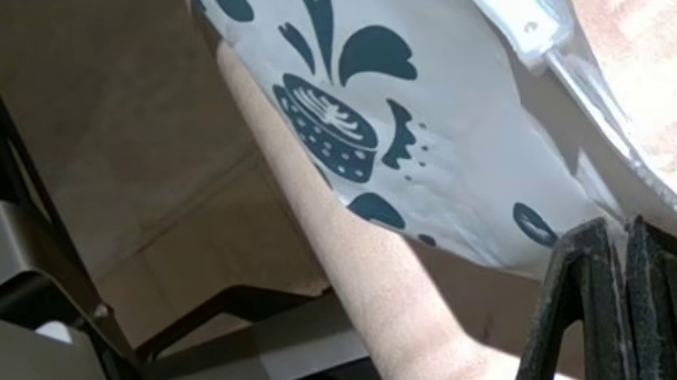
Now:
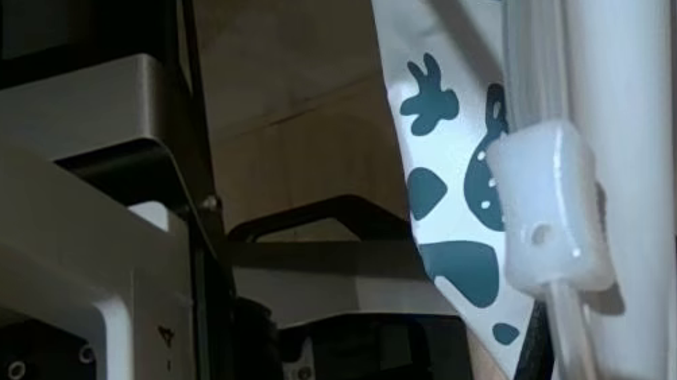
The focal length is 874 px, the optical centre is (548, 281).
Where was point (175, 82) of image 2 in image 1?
[35, 217]
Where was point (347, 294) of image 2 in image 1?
[257, 373]
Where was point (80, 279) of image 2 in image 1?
out of view
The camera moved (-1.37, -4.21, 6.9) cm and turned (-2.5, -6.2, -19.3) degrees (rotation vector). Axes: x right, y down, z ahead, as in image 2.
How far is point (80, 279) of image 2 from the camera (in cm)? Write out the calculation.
Same point in image 1: out of view, so can't triangulate
Depth by eye ≈ 35.2 cm
